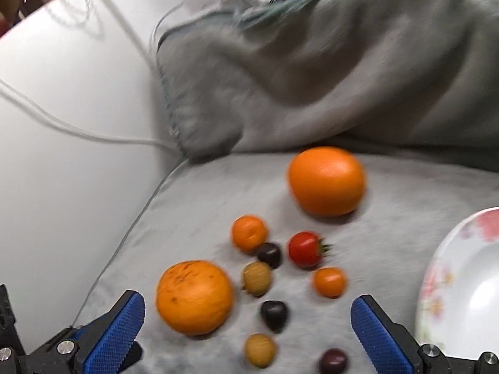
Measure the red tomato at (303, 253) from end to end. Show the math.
Physical span ≈ 3.3 cm
Endpoints: (296, 267), (314, 233)
Span in the image = √((314 - 296)² + (267 - 233)²) = 38 px
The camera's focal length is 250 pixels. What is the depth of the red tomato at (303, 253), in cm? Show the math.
Depth = focal length · physical span / span in the image = 250 · 3.3 / 38 = 21.7 cm
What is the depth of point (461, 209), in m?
0.173
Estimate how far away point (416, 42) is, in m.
0.131
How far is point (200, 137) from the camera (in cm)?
35.3
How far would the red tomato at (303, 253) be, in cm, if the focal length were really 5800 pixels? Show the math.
Depth = focal length · physical span / span in the image = 5800 · 3.3 / 38 = 503.7 cm
